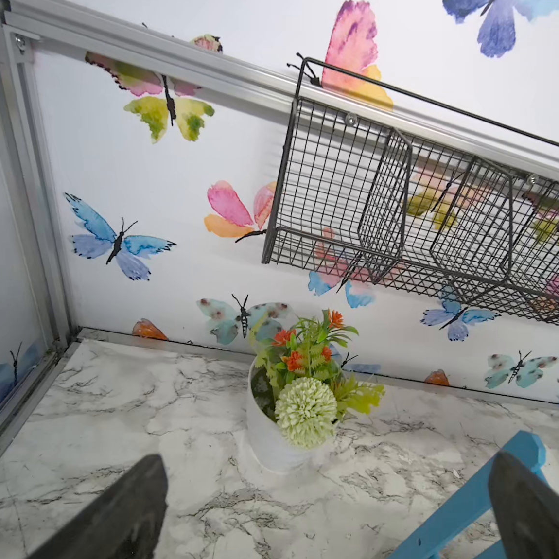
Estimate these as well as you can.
**How much jaw opening does the pale pompom bloom require?
1. 12.5 cm
2. 3.0 cm
3. 6.1 cm**
3.

**how far away is the pale pompom bloom from the camera in this shot
1. 32.9 cm
2. 77.7 cm
3. 50.6 cm**
1.

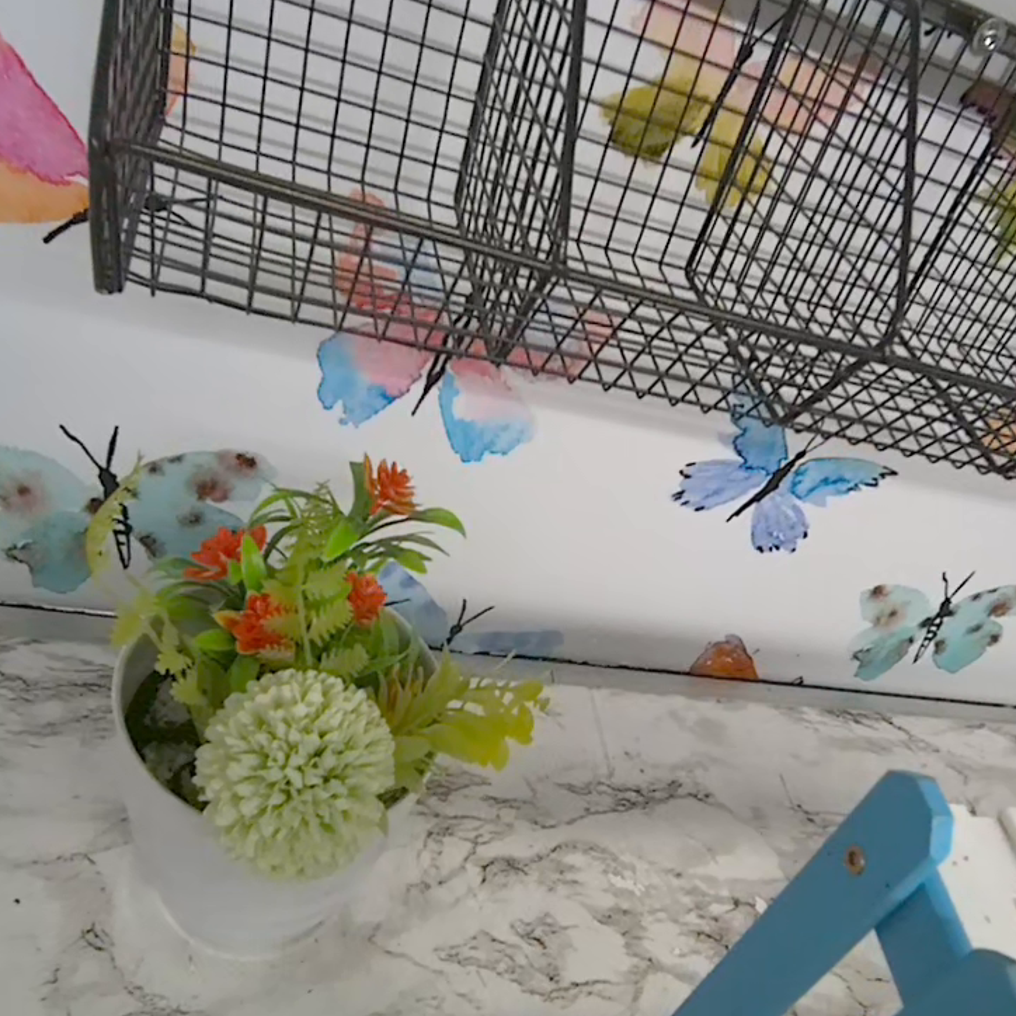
**how far away is the pale pompom bloom from the camera in this shot
1. 97.5 cm
2. 54.2 cm
3. 175.3 cm
4. 30.2 cm**
4.

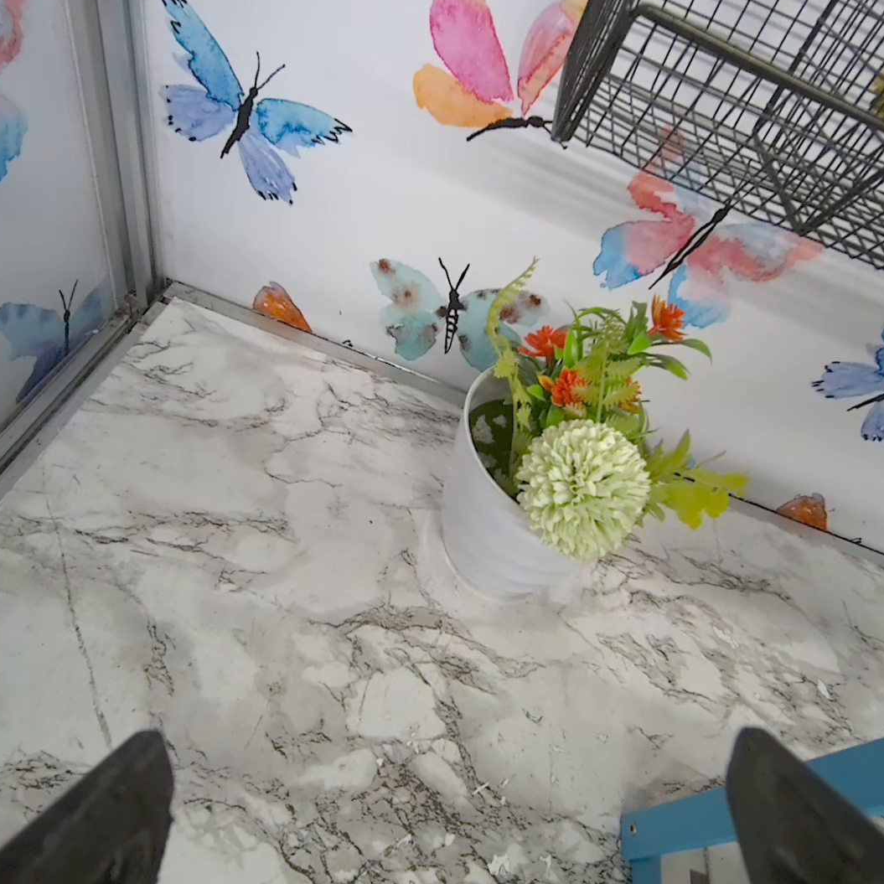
**how far away is the pale pompom bloom from the camera in this shot
1. 27.0 cm
2. 12.7 cm
3. 18.5 cm
4. 39.4 cm**
1.

